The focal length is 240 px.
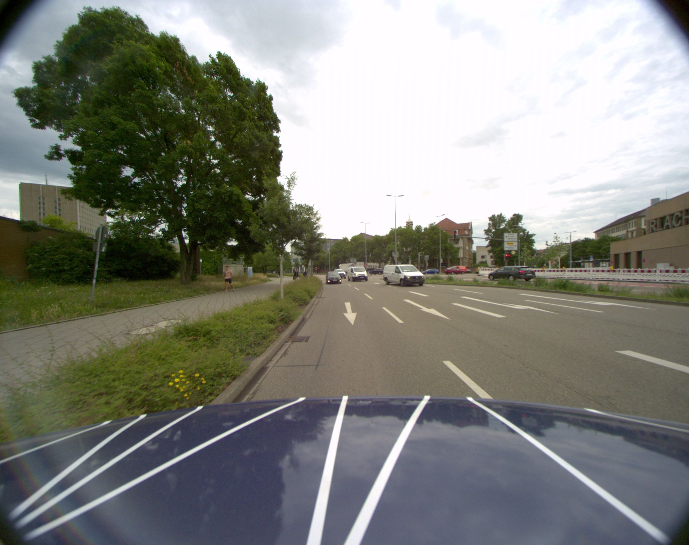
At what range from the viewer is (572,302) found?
32.4ft

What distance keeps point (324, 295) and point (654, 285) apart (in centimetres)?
2346

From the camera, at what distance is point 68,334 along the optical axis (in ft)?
19.9

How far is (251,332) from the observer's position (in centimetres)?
503

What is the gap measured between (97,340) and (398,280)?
18424 mm

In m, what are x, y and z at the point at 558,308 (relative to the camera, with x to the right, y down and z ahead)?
(7.84, 1.20, 8.92)

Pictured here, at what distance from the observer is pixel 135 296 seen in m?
12.1

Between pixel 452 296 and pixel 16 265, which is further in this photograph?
pixel 16 265

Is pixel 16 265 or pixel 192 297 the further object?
pixel 16 265

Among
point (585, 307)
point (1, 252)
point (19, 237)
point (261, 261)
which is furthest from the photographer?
point (261, 261)

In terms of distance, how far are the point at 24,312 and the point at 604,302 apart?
20.4m

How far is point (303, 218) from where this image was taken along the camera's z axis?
847 cm

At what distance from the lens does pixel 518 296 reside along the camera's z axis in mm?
12310

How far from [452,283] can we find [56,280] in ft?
101

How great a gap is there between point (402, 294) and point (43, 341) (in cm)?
1416

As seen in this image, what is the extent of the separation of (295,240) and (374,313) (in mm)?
4051

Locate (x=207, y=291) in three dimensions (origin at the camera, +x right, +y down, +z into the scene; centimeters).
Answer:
(-924, 111, 1611)

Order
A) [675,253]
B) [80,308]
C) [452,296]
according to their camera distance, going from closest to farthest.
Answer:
[80,308]
[452,296]
[675,253]

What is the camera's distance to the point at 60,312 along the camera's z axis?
734 cm

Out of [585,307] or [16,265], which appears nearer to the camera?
[585,307]

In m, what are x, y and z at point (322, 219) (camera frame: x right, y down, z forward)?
(-1.96, -4.72, 20.42)

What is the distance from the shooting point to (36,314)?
7.41m

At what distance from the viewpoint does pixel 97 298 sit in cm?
982
